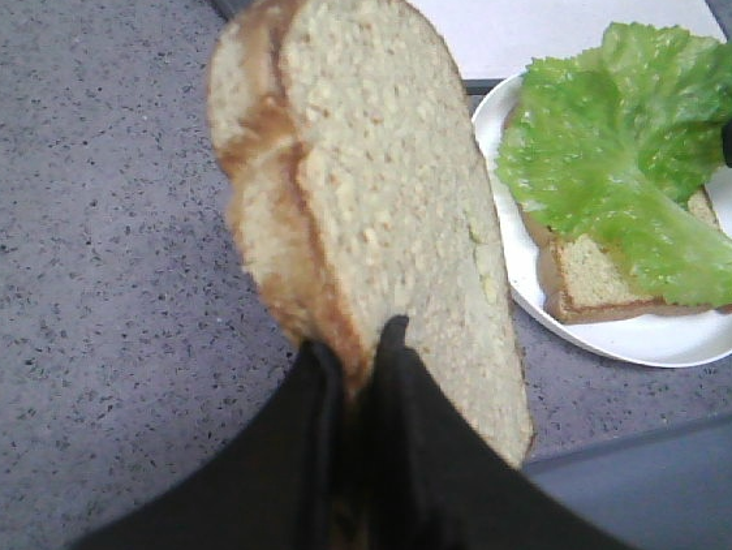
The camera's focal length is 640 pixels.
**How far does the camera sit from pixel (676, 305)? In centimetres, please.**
About 32.6 centimetres.

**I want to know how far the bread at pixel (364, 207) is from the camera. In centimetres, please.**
The bread at pixel (364, 207) sits about 12.2 centimetres away.

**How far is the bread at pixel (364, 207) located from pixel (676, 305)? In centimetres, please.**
I get 25.9 centimetres.

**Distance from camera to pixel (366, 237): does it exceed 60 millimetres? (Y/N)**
Y

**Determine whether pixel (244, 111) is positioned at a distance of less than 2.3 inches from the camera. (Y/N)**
N

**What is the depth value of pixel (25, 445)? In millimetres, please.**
About 243 millimetres from the camera.

